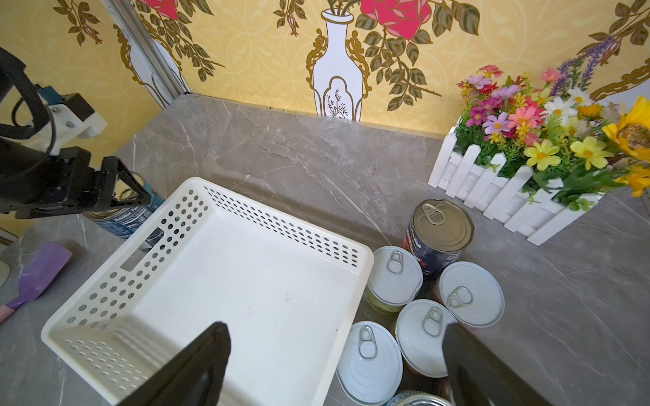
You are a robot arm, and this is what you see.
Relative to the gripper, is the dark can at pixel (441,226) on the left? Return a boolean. false
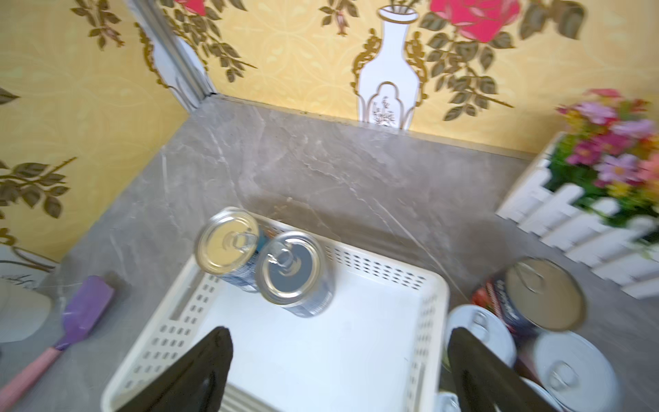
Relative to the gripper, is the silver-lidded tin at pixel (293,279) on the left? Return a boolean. true
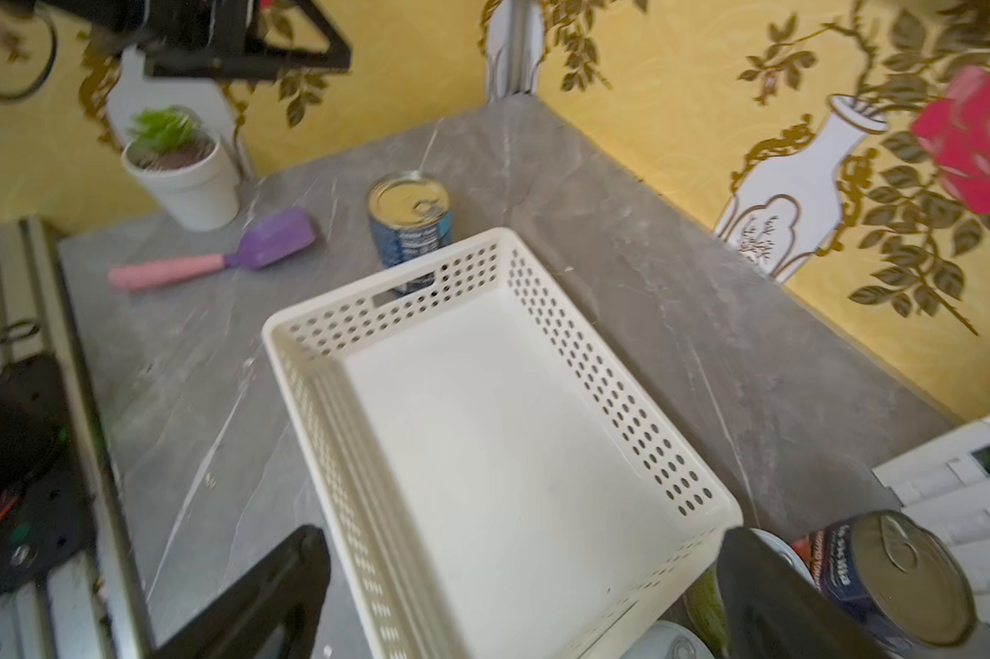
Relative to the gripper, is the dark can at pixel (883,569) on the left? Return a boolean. false
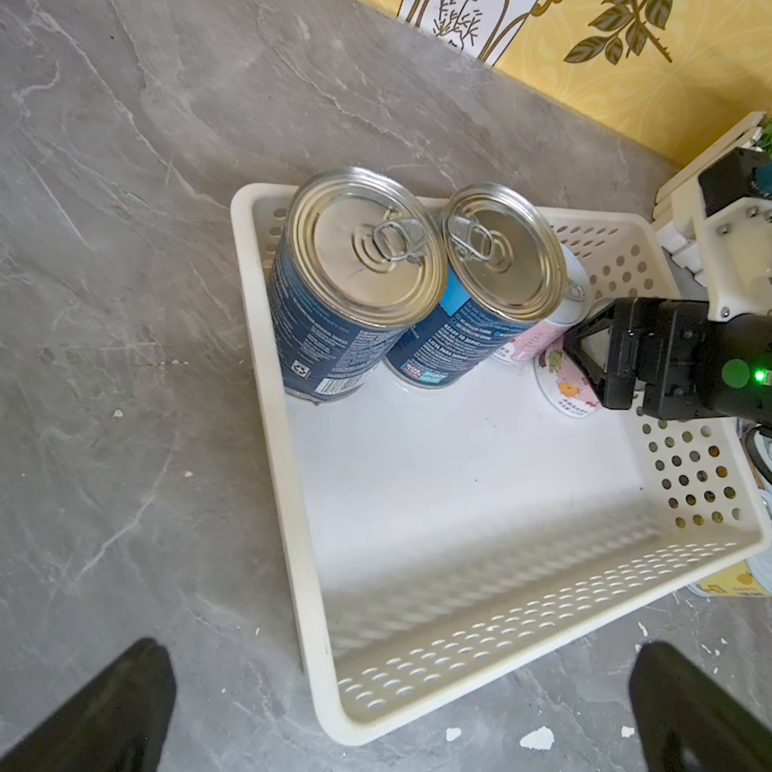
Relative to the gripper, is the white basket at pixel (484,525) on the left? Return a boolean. false
